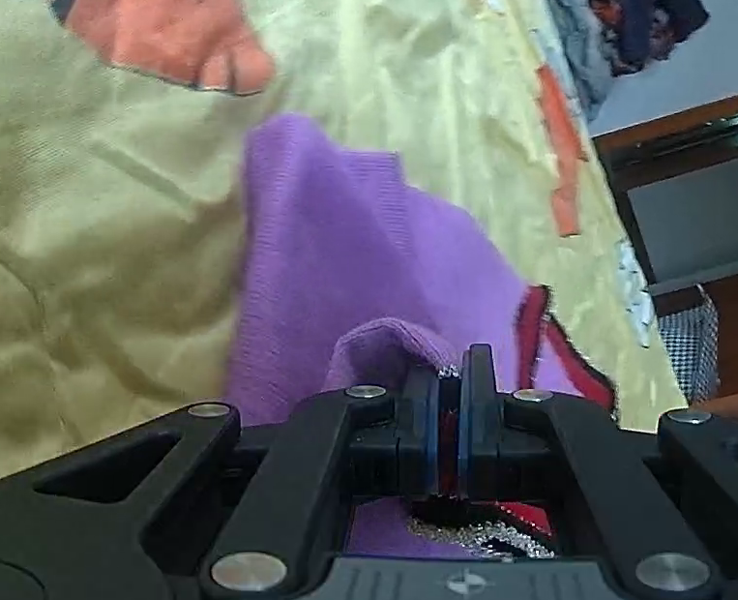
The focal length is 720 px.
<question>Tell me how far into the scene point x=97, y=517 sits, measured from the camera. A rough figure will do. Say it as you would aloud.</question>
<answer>Seven centimetres</answer>
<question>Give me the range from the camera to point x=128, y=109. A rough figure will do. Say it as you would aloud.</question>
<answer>Fourteen centimetres</answer>
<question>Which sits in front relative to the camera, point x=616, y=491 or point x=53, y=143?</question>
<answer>Point x=616, y=491</answer>
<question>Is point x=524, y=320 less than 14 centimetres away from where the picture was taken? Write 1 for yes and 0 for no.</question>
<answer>0</answer>
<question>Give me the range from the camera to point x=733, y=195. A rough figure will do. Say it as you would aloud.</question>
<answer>Three hundred fifty-four centimetres</answer>
